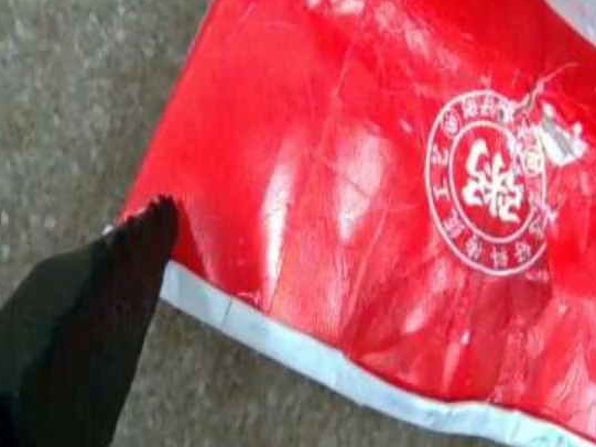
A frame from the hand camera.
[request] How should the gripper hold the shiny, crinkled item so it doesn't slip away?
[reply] Pinch it firmly by the edge.
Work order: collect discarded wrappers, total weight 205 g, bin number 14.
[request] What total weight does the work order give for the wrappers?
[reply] The work order gives a total weight of 205 g.
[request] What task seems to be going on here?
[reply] The gripper seems to be picking up a red plastic wrapper from a rough grey surface.
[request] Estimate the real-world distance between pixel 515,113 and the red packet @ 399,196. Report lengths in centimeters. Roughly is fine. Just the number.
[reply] 4
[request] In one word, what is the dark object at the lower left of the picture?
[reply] Gripper
